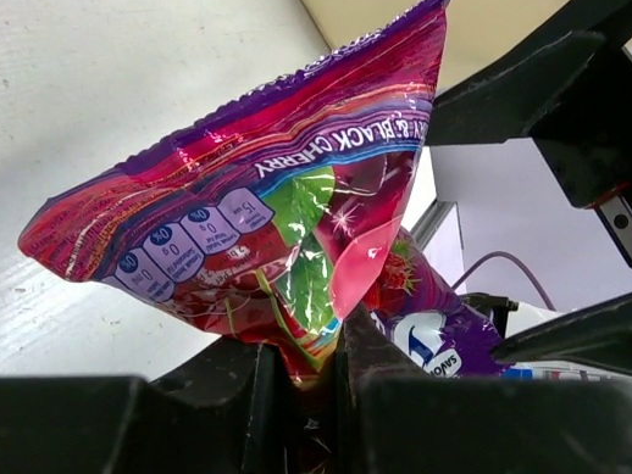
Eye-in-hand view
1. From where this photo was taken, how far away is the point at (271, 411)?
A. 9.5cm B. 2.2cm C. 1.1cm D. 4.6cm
A.
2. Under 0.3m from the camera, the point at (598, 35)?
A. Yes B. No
A.
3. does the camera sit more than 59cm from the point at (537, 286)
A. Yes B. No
A.
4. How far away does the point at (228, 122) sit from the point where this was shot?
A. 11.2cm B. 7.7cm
A.
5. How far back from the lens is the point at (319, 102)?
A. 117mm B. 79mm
A.
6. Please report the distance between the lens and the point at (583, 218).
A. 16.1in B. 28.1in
B.
